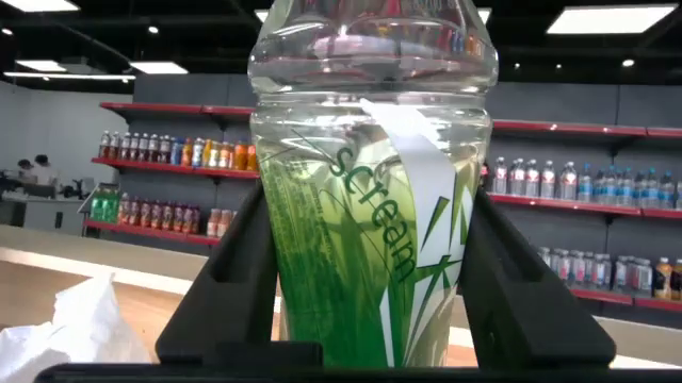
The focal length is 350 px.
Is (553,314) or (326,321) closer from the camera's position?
(553,314)

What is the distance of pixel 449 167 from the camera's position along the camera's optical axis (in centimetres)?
8.1

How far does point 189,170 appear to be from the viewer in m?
2.094

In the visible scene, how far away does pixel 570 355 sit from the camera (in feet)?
0.205

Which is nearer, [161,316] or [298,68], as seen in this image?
[298,68]

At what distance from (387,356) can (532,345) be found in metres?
0.038

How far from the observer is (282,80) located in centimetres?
8.3

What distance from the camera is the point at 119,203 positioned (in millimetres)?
2164

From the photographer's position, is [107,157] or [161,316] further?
[107,157]

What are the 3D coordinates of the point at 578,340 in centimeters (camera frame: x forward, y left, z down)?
(6.4, -4.5, 2.8)

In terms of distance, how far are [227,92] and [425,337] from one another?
2.477 meters

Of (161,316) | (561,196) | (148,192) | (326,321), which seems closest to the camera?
(326,321)

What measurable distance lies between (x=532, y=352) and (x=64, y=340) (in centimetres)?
31.6

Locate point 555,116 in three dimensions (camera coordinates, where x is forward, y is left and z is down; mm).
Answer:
(1871, -1176, -408)

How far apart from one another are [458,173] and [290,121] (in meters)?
0.042

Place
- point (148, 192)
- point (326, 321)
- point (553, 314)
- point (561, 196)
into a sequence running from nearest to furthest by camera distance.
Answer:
point (553, 314), point (326, 321), point (561, 196), point (148, 192)

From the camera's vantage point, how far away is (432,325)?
9.3 centimetres

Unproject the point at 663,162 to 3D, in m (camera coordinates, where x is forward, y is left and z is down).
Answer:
(1.699, -1.605, -0.144)

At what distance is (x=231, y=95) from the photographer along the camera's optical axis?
232.6cm

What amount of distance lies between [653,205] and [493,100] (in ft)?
2.976

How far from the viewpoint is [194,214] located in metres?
2.146

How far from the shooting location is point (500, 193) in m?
1.804

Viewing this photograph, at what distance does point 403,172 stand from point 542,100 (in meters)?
2.178
